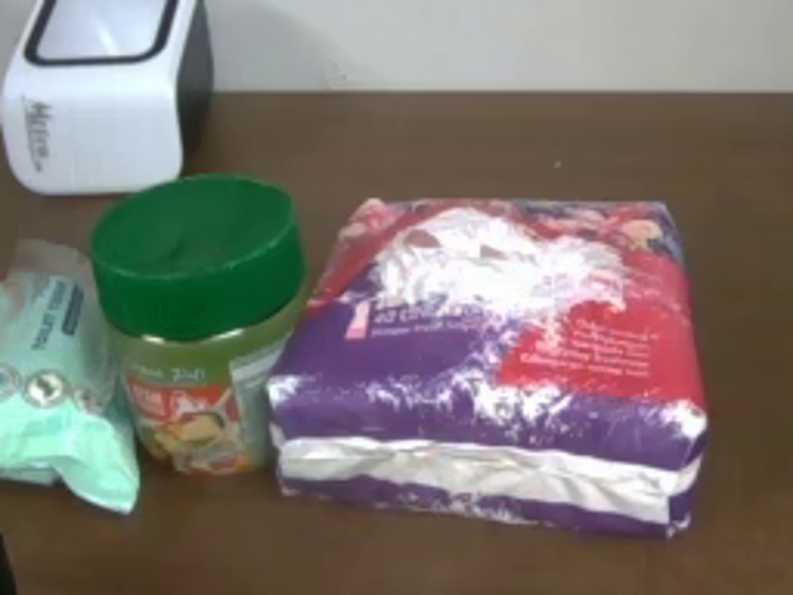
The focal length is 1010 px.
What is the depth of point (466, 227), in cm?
34.6
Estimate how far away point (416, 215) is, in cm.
37.2
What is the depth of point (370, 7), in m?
0.615
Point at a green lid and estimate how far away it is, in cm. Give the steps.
Pixel: (196, 255)
Endpoints: (98, 276), (299, 239)
Size in pixels = √((299 − 98)² + (276 − 239)²) = 204 px
True size ≈ 6.1 cm
Depth = focal length × true size / size in pixels = 1010 × 6.1 / 204 = 30.2 cm
